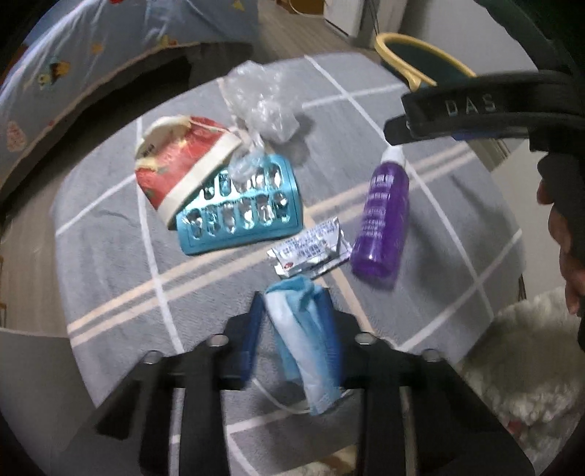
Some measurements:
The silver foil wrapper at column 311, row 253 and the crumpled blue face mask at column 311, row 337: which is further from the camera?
the silver foil wrapper
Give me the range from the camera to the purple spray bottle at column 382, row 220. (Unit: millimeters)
144 millimeters
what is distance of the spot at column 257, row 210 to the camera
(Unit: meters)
0.164 meters
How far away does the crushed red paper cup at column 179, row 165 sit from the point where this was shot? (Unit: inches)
6.4 inches
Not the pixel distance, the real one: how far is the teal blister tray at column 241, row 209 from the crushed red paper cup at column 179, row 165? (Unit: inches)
2.7 inches
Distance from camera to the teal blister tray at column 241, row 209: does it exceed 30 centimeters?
no
